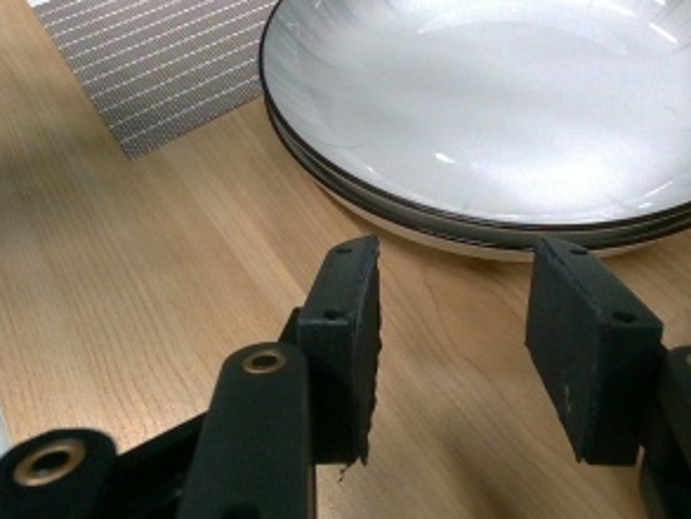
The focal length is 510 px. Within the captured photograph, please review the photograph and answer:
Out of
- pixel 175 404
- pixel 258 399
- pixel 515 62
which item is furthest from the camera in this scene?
pixel 515 62

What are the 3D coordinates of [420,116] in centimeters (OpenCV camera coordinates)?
(2.9, -5.4, 19.1)

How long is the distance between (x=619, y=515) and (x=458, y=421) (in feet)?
0.15

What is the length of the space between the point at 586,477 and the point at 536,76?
14.9cm

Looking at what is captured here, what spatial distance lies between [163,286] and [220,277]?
19mm

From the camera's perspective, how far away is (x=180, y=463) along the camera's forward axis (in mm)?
68

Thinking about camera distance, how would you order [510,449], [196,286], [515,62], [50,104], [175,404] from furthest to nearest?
[50,104] > [515,62] > [196,286] > [175,404] > [510,449]

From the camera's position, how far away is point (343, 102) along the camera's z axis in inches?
7.61

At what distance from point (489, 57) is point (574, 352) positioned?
0.537 feet

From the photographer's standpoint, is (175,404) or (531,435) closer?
(531,435)

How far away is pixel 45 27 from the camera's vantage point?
28.3cm

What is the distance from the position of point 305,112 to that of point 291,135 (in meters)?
0.03

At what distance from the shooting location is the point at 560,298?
3.30 inches

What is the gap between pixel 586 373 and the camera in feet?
0.24

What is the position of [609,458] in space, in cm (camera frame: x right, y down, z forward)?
(4.0, 3.0, 7.4)

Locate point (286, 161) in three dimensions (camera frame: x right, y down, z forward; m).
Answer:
(-0.022, -0.038, 0.203)

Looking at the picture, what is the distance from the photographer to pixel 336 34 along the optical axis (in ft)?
0.69

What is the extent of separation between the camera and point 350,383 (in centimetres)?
7.3

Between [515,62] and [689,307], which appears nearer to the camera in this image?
[689,307]

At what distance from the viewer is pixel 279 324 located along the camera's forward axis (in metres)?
0.16

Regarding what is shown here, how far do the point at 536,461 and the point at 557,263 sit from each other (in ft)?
0.22

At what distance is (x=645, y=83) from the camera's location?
0.18 m

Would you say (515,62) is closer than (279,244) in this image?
No
